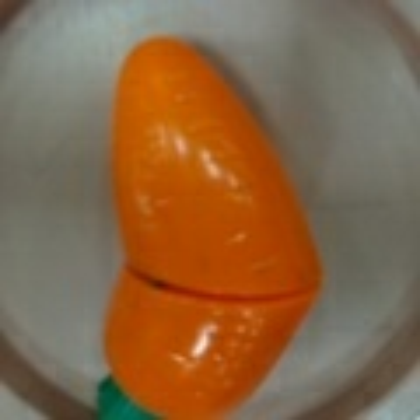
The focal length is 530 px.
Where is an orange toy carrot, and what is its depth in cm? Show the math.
Location: (222, 271)
Opposite edges: (125, 227), (310, 235)
Size in pixels = sqrt((310 - 125)^2 + (235 - 227)^2) = 185 px
Real size ≈ 3.1 cm
Depth = focal length * real size / size in pixels = 530 * 3.1 / 185 = 8.9 cm
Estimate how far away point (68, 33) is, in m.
0.103
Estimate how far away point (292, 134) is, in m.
0.108
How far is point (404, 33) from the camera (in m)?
0.099
